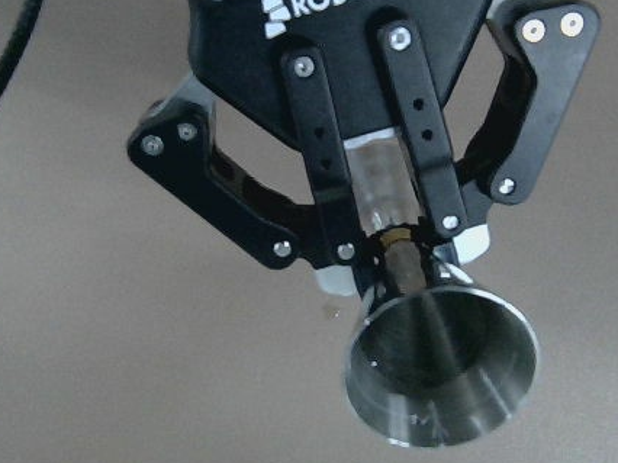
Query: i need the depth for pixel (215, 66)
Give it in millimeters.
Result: 168 mm.
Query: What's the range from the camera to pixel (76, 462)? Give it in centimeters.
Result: 38.8 cm.
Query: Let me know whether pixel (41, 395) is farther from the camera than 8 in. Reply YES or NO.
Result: YES.
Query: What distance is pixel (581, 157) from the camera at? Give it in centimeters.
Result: 38.4 cm.
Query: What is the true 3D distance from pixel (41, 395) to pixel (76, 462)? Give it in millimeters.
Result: 44 mm.
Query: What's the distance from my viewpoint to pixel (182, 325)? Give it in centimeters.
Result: 38.3 cm.
